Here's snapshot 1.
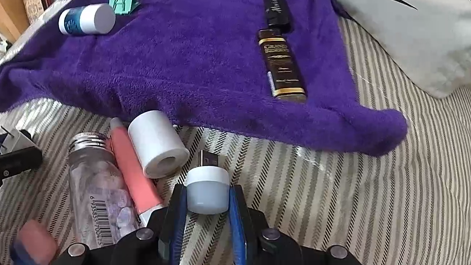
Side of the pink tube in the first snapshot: left.
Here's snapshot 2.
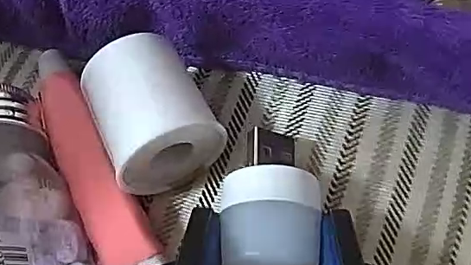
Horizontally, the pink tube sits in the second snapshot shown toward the left.
